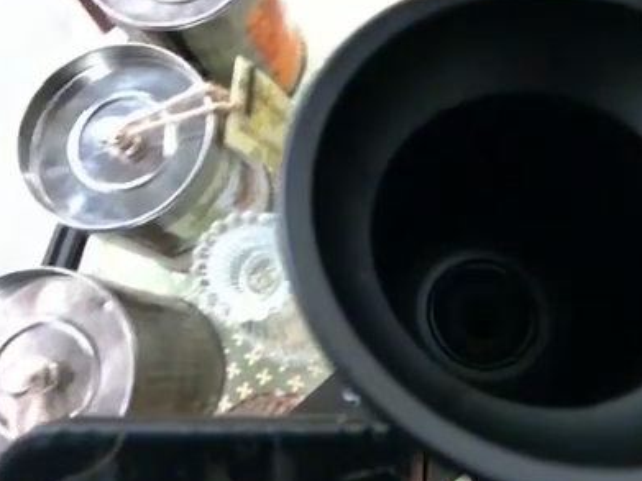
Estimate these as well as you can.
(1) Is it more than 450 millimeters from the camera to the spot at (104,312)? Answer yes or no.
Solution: No
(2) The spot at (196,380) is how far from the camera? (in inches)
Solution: Approx. 9.5 inches
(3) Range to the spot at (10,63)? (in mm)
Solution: Approx. 1533 millimeters
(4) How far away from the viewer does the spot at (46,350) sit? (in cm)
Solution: Approx. 19.3 centimeters
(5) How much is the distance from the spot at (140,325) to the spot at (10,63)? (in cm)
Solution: Approx. 162.1 centimeters
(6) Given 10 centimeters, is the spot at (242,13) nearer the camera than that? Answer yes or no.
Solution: No
